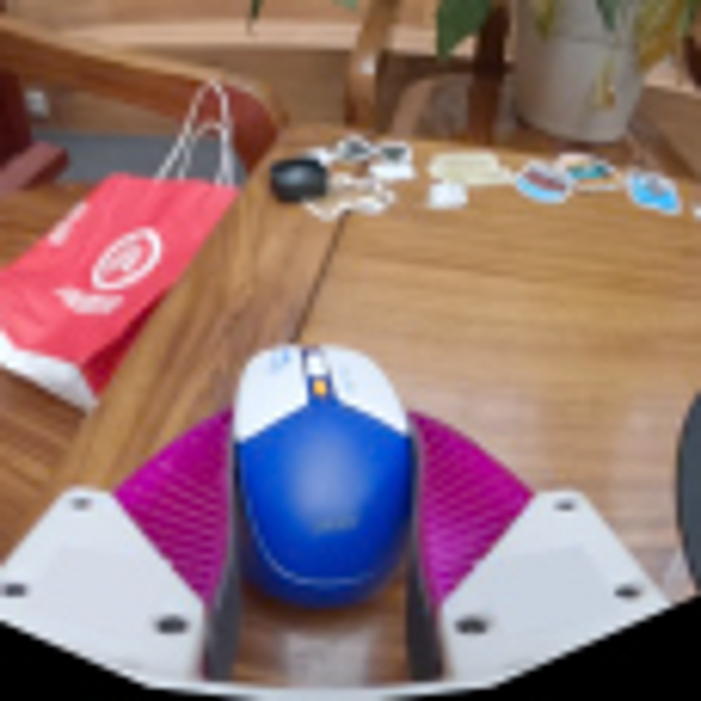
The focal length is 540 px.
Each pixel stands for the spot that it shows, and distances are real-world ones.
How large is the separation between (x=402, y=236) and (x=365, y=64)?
1.452 feet

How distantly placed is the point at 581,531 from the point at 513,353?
19.0 centimetres

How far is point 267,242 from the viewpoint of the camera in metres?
0.34

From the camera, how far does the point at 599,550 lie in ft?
0.31

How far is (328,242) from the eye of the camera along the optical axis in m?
0.34

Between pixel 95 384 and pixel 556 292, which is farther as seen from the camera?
pixel 95 384

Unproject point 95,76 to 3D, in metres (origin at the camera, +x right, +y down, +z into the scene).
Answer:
(-0.338, -0.344, 0.581)

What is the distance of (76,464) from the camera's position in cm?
22.4

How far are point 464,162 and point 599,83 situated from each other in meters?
0.47

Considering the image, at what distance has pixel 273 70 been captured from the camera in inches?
51.20

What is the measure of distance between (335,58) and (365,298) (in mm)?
1169

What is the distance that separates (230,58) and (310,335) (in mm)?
1311

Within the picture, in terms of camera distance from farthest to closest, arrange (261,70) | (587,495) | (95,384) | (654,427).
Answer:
(261,70), (95,384), (654,427), (587,495)

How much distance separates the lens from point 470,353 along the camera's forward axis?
0.28 m

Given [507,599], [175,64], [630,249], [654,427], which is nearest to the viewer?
[507,599]

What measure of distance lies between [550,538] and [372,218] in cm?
29.7

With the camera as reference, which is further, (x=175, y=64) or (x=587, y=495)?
(x=175, y=64)

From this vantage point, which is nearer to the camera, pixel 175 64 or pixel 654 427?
pixel 654 427

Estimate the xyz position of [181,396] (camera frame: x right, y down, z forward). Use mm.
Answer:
(-82, 25, 256)

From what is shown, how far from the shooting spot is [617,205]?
1.257ft

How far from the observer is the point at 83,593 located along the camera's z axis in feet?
0.26

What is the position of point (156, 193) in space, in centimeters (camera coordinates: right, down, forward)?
(-22.3, -17.3, 56.9)

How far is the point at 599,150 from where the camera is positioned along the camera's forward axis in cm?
78.1
